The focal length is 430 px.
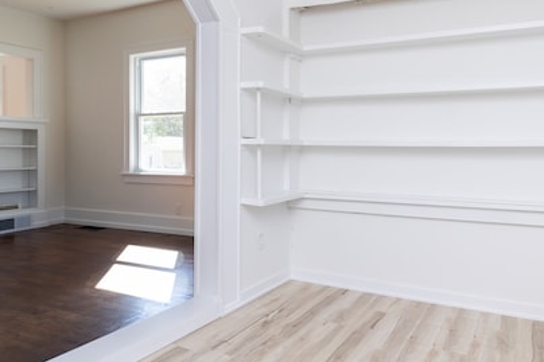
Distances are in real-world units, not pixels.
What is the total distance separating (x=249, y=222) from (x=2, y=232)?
4218 millimetres

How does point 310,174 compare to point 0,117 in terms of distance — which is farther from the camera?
point 0,117

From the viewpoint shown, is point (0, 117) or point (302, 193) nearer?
point (302, 193)

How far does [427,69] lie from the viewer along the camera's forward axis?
119 inches

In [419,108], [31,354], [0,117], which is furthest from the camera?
[0,117]

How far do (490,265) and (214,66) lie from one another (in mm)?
2279

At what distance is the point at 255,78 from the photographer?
10.2 feet

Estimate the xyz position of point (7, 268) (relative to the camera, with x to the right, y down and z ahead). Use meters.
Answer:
(-2.30, 0.75, 4.21)

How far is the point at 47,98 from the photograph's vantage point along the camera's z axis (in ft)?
20.7

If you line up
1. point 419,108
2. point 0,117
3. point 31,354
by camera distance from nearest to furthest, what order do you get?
1. point 31,354
2. point 419,108
3. point 0,117

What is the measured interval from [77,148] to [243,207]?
4206 millimetres

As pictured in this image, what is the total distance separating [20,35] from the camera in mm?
5968

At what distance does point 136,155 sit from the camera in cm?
589

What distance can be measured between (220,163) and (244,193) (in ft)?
1.11

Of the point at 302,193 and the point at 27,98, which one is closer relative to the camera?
the point at 302,193

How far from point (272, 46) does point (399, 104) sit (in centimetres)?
107

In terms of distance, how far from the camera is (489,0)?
2778mm

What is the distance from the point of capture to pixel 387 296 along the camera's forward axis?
320 cm

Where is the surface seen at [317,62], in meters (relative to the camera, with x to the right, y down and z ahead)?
(0.38, -0.99, 3.50)

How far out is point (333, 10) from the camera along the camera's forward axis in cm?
339

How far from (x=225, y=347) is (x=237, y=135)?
130cm

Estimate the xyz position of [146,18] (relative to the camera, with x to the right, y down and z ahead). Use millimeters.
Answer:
(-1574, -2072, 5539)

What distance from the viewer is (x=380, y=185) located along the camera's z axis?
330 cm
